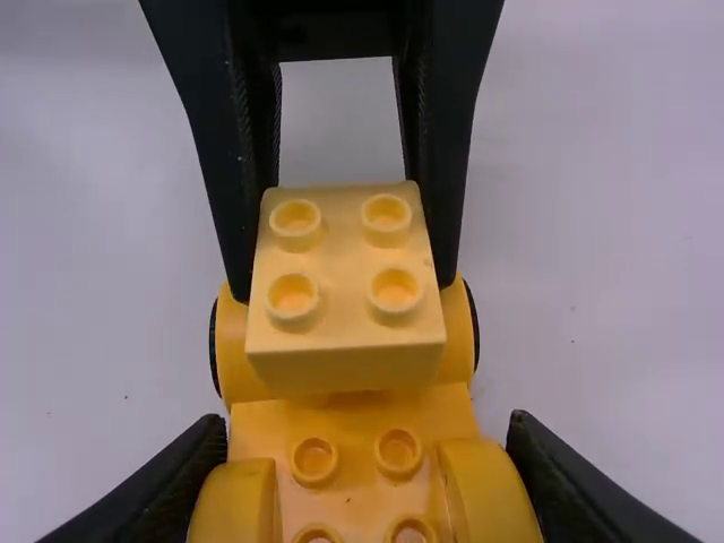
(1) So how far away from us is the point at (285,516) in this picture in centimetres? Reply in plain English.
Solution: Approximately 8.0 centimeters.
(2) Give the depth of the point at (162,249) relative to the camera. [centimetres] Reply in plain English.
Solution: Around 15.0 centimeters.
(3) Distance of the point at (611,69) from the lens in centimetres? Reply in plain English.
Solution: Depth: 22.7 centimeters.
